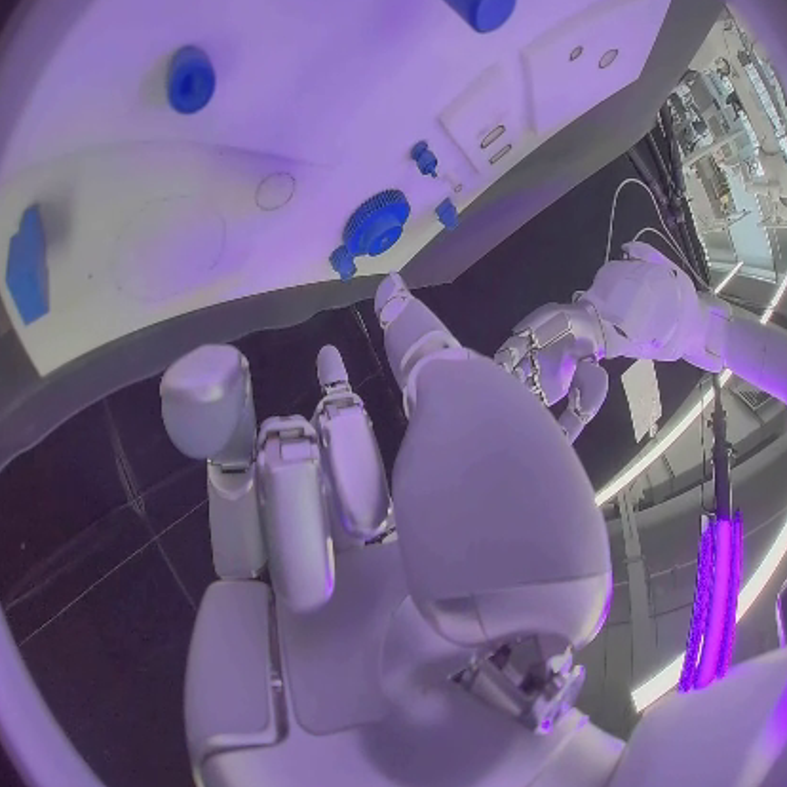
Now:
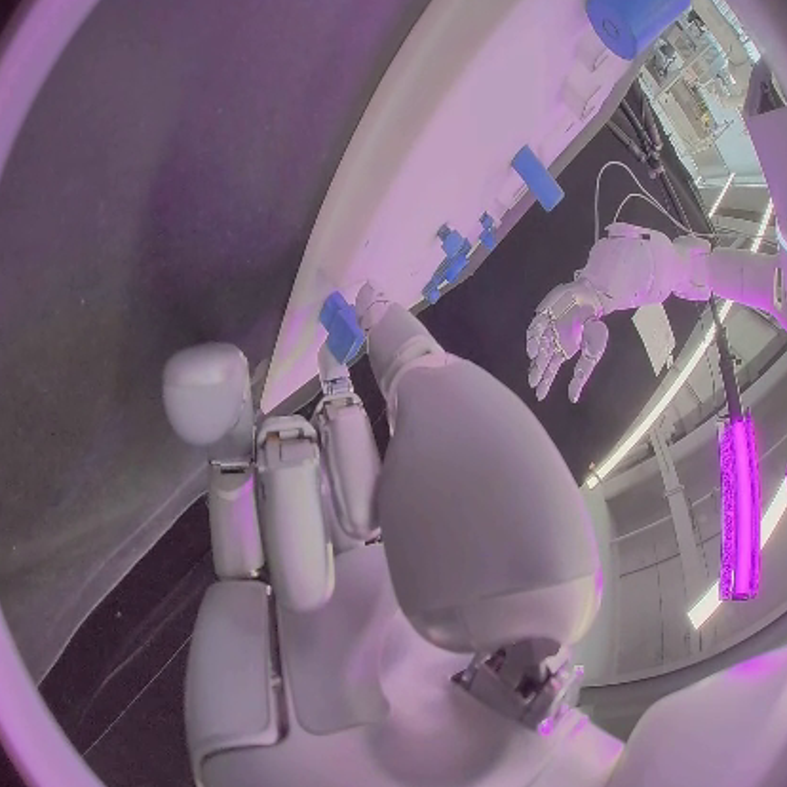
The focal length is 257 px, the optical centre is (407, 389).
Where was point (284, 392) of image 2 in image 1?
[65, 349]
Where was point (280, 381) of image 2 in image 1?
[39, 331]
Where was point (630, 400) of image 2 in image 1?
[604, 461]
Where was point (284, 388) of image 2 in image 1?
[59, 344]
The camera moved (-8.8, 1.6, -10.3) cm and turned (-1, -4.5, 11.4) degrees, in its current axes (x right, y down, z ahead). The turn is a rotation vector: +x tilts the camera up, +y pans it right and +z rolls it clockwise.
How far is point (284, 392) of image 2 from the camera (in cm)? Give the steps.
Match in image 1: (65, 349)
Lens distortion: too large to triangulate
Depth: about 17.8 cm
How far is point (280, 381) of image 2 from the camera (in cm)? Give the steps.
Match in image 1: (39, 331)
Lens distortion: too large to triangulate
Depth: about 15.7 cm
